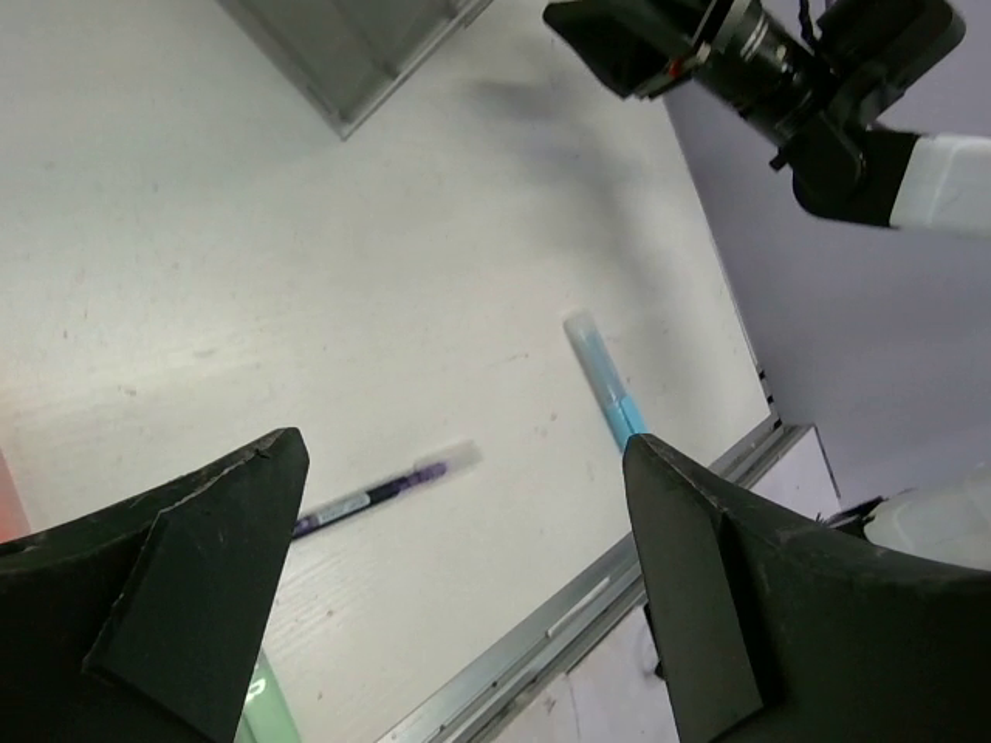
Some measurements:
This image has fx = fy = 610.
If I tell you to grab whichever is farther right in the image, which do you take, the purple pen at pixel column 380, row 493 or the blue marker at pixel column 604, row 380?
The blue marker

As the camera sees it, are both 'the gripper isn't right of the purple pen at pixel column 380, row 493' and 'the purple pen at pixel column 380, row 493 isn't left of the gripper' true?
No

